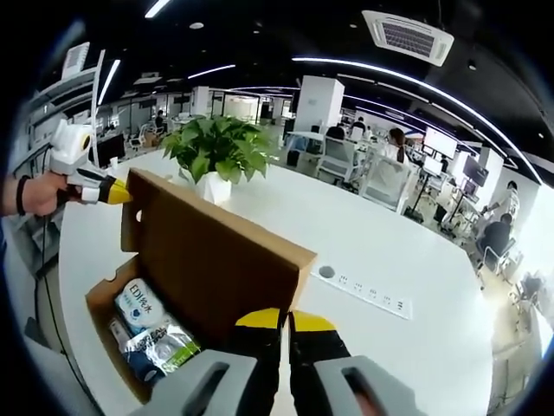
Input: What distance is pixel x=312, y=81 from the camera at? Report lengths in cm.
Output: Roughly 394.5 cm.
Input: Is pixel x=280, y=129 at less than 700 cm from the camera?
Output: Yes
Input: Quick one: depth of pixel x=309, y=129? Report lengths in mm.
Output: The depth is 4626 mm.
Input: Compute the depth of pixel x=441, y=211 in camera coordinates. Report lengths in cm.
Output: It's about 289.0 cm away.
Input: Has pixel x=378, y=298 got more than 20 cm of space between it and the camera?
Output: Yes
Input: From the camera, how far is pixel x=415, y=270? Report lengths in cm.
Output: The depth is 46.2 cm.
